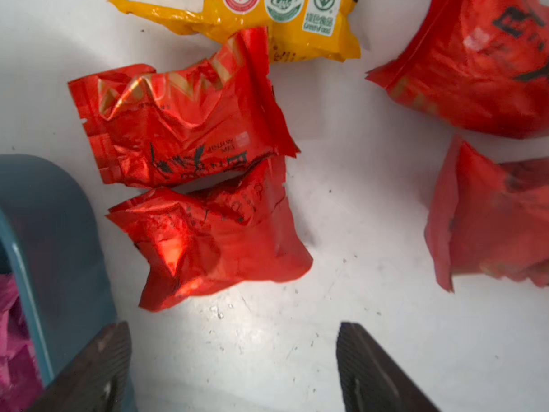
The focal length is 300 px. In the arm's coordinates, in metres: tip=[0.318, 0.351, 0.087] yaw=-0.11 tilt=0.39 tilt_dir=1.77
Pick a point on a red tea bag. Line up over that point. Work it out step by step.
Red tea bag: at (216, 237)
Spot straight below the gripper: (253, 260)
Error right in the picture ≈ -0.012 m
Error up in the picture ≈ 0.022 m
Picture right, in the arm's axes = (cos(yaw), sin(yaw)) = (cos(-0.11), sin(-0.11)) = (0.994, -0.110)
Picture up, in the arm's axes = (-sin(yaw), cos(yaw)) = (0.110, 0.994)
Move = error right × picture right + error up × picture up = -0.012 × (0.994, -0.110) + 0.022 × (0.110, 0.994) = (-0.010, 0.023) m
Target = tip + move = (0.318, 0.351) + (-0.010, 0.023) = (0.308, 0.374) m
Distance to move = √((-0.010)² + 0.023²) = 0.025 m
Already lined up (within 0.02 m)? 0.025 ≥ 0.02, so no
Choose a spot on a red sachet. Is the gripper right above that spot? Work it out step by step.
Red sachet: at (177, 126)
Spot straight below the gripper: (253, 260)
Error right in the picture ≈ -0.028 m
Error up in the picture ≈ 0.062 m
Picture right, in the arm's axes = (cos(yaw), sin(yaw)) = (cos(-0.11), sin(-0.11)) = (0.994, -0.110)
Picture up, in the arm's axes = (-sin(yaw), cos(yaw)) = (0.110, 0.994)
Move = error right × picture right + error up × picture up = -0.028 × (0.994, -0.110) + 0.062 × (0.110, 0.994) = (-0.021, 0.065) m
Target = tip + move = (0.318, 0.351) + (-0.021, 0.065) = (0.297, 0.416) m
Distance to move = √((-0.021)² + 0.065²) = 0.068 m
Lined up (within 0.02 m)? 0.068 ≥ 0.02, so no
